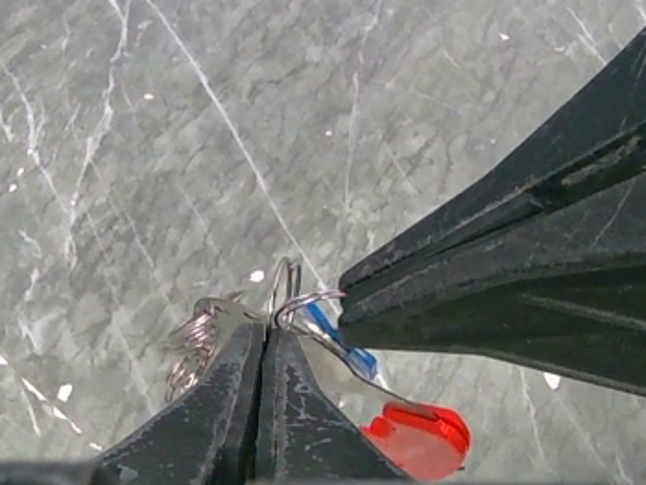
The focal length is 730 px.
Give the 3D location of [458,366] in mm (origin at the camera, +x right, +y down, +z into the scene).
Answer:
(69, 63, 368)

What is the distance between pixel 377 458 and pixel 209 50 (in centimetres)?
39.1

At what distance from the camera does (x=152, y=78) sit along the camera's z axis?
42.9 centimetres

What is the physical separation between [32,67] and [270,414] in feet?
1.285

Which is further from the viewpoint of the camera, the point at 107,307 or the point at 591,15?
the point at 591,15

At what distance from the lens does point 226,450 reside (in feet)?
0.274

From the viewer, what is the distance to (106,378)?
353mm

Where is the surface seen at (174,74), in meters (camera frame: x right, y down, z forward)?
(-0.089, -0.100, 0.431)

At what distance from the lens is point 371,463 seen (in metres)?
0.081

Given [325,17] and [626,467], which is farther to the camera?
[325,17]

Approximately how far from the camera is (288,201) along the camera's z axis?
0.400 metres

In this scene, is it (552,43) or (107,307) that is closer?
(107,307)

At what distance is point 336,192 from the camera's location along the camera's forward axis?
0.405 meters

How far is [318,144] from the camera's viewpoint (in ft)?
1.368

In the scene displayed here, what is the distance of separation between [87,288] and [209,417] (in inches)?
11.69

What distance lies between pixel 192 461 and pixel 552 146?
7.6cm

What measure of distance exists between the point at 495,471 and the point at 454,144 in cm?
18.3

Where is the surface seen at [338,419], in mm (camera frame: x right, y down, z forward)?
(2, 23, 95)

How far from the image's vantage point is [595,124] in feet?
0.373

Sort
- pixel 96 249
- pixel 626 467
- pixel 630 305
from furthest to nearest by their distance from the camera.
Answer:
pixel 96 249 > pixel 626 467 > pixel 630 305

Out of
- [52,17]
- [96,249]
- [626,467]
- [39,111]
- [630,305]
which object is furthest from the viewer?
[52,17]

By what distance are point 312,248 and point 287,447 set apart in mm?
305

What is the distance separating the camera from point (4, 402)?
344 mm
